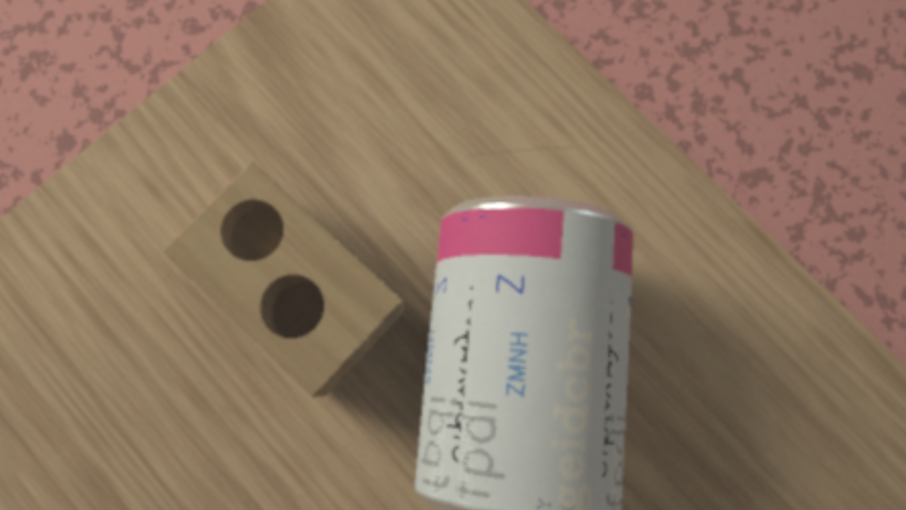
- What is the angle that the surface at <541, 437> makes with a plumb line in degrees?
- about 87°
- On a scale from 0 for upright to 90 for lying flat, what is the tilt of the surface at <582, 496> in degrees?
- about 63°
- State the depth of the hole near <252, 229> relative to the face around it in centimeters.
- about 1.6 centimeters
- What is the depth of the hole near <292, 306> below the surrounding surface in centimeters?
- about 2.5 centimeters
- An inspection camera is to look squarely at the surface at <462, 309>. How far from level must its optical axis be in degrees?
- about 42°
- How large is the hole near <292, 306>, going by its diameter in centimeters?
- about 2.4 centimeters
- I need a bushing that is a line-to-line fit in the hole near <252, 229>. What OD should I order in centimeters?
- about 2.4 centimeters
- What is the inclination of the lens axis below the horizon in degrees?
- about 80°
